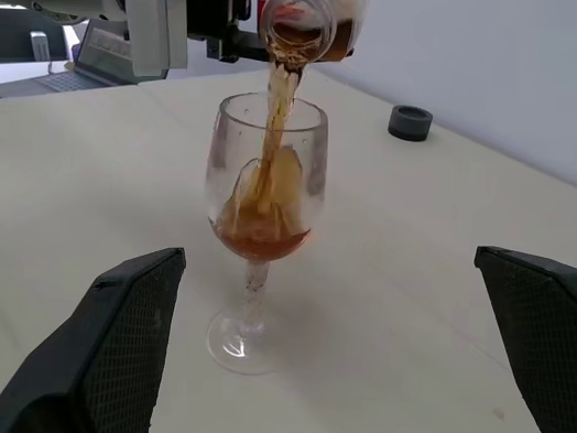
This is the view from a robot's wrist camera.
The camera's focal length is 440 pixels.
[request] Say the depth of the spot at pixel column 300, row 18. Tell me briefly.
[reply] Estimated at 22.3 cm.
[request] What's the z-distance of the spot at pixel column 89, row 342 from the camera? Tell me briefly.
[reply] 6.3 cm, roughly.
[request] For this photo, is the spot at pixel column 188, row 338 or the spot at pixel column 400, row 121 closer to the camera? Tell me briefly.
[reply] The spot at pixel column 188, row 338 sits closer.
